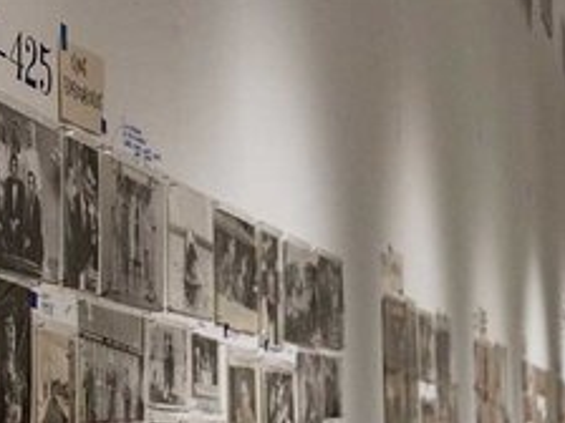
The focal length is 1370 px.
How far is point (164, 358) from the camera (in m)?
2.64
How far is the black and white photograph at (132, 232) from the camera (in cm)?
251.0
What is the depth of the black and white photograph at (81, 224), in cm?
232.6
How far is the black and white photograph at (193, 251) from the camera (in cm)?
277.5
